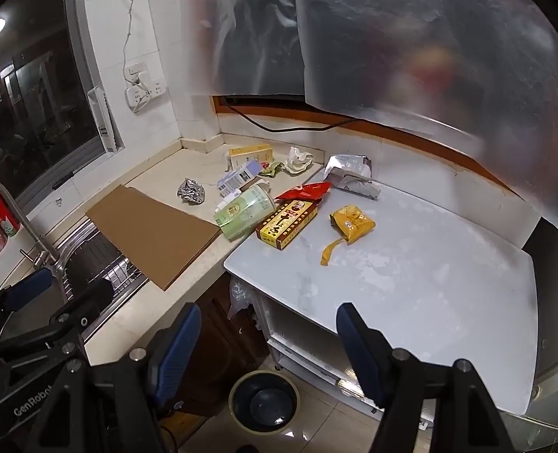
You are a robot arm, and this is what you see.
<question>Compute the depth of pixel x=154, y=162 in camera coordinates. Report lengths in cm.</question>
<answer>About 77.8 centimetres.</answer>
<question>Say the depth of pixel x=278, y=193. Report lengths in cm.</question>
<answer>About 55.7 centimetres.</answer>
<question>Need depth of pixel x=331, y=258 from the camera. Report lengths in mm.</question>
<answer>About 405 millimetres.</answer>
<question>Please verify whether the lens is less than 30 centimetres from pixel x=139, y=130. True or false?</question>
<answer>False.</answer>
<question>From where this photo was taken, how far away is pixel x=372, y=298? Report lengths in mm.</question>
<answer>About 340 millimetres.</answer>
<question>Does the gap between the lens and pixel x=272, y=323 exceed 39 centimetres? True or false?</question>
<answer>True.</answer>
